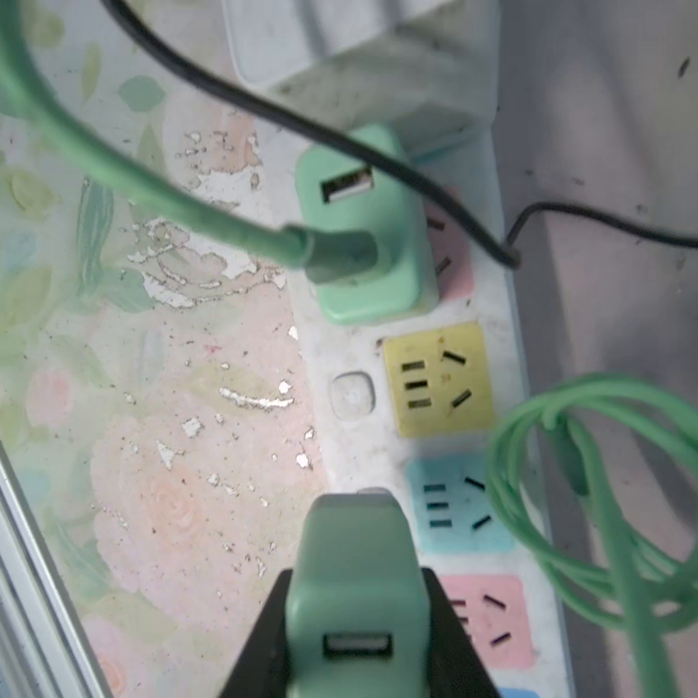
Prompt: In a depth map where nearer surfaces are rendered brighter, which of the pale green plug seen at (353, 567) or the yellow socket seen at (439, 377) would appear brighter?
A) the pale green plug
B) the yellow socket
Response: A) the pale green plug

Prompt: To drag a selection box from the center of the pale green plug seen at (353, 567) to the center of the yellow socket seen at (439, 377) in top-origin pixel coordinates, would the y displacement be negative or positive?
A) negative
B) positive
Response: A) negative

